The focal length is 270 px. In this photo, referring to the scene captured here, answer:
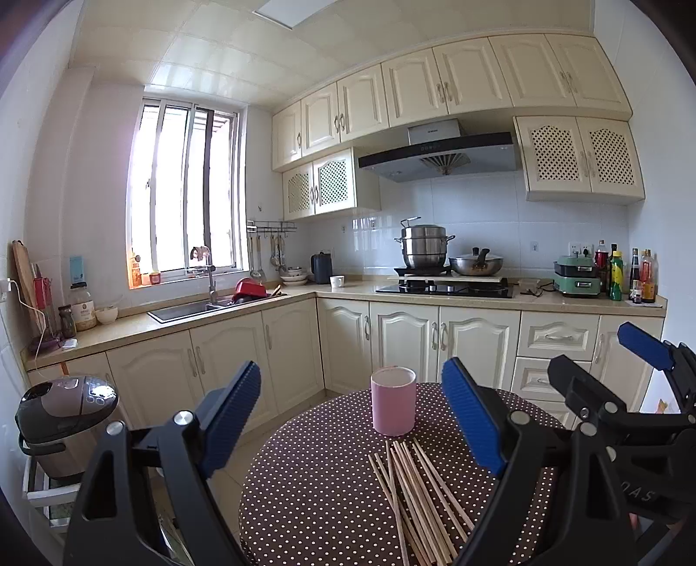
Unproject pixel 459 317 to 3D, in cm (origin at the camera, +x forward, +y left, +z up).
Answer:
(120.1, -52.3, -13.5)

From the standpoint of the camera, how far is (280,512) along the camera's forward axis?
26.8 cm

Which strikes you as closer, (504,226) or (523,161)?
(523,161)

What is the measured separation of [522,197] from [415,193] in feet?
2.667

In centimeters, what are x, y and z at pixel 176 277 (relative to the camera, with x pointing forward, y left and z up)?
(165.6, 126.1, 8.3)

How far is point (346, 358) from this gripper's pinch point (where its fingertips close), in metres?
1.616

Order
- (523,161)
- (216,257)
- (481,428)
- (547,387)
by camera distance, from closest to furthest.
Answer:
(481,428) < (547,387) < (523,161) < (216,257)

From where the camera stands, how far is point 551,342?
939 mm

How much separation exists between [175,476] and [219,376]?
1.399m

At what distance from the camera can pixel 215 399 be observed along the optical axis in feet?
0.266

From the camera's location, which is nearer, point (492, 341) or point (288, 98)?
point (492, 341)

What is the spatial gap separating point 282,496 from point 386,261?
6.485 ft

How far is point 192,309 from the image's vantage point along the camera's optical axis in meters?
1.443

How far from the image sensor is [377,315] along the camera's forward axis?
4.911ft

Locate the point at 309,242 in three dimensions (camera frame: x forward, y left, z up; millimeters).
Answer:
(2697, 415, 478)

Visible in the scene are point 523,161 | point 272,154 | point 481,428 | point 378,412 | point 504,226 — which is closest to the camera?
point 481,428

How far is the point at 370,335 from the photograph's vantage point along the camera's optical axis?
154.3cm

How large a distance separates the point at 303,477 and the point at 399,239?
150.5 centimetres

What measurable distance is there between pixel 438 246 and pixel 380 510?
4.743 ft

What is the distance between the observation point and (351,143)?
5.806 feet

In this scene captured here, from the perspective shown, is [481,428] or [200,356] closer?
[481,428]

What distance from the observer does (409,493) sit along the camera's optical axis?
0.936 feet

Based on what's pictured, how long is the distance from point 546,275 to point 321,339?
156.7 cm

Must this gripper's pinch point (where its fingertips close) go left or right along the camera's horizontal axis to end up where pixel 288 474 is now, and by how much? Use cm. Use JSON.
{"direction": "left", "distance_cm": 9.9}

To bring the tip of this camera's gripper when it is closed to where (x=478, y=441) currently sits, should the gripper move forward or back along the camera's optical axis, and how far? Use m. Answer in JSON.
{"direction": "back", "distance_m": 0.058}

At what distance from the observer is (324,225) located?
2.567 metres

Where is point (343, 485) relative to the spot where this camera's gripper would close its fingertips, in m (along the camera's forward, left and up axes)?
(0.196, 0.008, -0.263)
